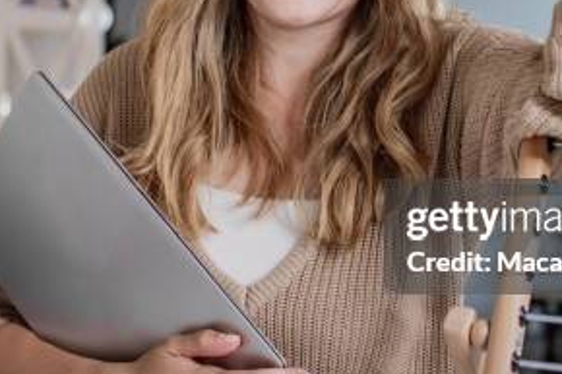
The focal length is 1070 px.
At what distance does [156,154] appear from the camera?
1.16 metres

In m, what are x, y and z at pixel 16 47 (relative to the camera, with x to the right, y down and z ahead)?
(-0.76, -0.40, 3.04)

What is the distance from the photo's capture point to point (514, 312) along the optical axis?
0.81 metres

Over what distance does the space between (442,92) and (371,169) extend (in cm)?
11

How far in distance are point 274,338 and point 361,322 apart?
9cm

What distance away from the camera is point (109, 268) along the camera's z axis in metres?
0.94

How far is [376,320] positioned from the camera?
3.54 feet

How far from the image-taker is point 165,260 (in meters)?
0.90

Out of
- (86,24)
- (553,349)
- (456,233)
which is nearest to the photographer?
(456,233)

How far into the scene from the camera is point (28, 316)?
1.07 m

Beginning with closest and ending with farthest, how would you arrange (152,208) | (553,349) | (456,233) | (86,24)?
(152,208), (456,233), (86,24), (553,349)

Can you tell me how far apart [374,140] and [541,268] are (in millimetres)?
305

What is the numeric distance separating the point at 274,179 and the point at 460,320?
35 cm

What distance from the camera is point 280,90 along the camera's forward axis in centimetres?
121

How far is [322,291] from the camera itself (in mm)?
1077

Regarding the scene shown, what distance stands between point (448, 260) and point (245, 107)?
0.29 metres

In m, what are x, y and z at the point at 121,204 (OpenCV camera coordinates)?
(-0.13, 0.01, 0.90)

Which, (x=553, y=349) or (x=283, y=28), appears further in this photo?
(x=553, y=349)

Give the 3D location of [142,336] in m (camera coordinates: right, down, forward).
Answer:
(-0.13, 0.14, 0.99)

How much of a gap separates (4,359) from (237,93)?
38 centimetres

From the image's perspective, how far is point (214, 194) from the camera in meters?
1.15

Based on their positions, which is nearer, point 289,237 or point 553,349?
point 289,237

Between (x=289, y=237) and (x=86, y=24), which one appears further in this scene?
(x=86, y=24)
